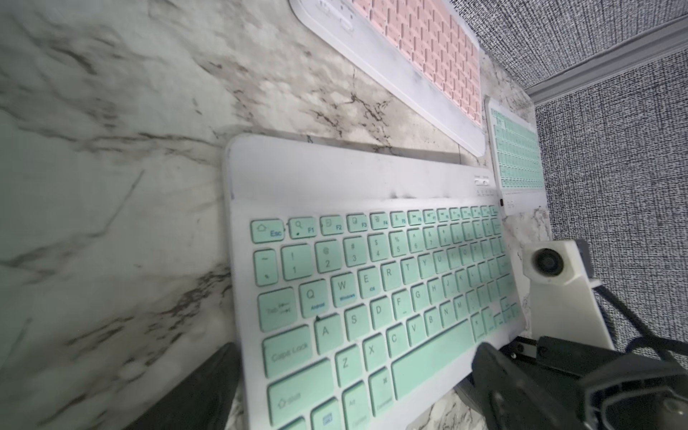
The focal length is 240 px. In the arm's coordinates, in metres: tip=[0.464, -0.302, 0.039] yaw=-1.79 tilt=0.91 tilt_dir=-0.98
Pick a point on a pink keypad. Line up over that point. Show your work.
Pink keypad: pixel (416, 24)
Where the gripper would land: (327, 343)
Error right in the image ≈ 0.093 m
Error up in the image ≈ 0.217 m
Image right, in the arm's axes = (cos(yaw), sin(yaw)) = (cos(-1.79), sin(-1.79)) = (-0.217, -0.976)
Image up, in the arm's axes = (-sin(yaw), cos(yaw)) = (0.976, -0.217)
Move = error right × image right + error up × image up = 0.093 × (-0.217, -0.976) + 0.217 × (0.976, -0.217) = (0.192, -0.138) m
New position = tip + move = (0.464, -0.302) + (0.192, -0.138) = (0.656, -0.440) m
Distance to move = √(0.192² + (-0.138)²) = 0.236 m
Already lined up (within 0.02 m)? 0.236 ≥ 0.02, so no
